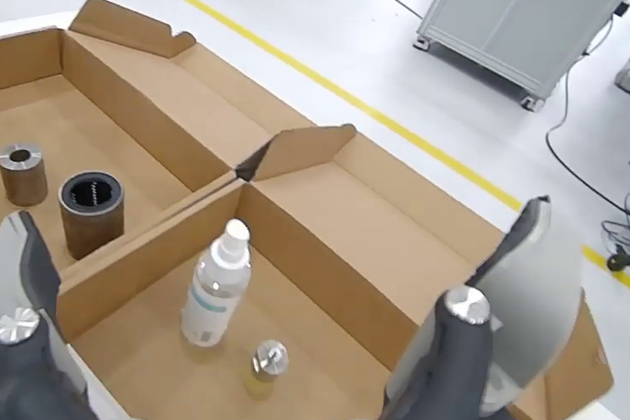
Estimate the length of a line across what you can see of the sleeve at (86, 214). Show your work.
Real size ~ 4.9 cm
Edge pixels: (62, 219), (124, 208)
Size in the image = sqrt((124 - 62)**2 + (219 - 208)**2) = 63 px
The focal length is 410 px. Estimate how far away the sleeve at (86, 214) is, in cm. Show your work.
Depth = focal length * real size / size in the image = 410 * 4.9 / 63 = 31.9 cm
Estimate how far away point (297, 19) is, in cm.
256.6
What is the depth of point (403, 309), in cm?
33.5
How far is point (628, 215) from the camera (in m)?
1.715
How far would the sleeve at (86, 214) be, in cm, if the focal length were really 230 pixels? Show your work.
Depth = focal length * real size / size in the image = 230 * 4.9 / 63 = 17.9 cm
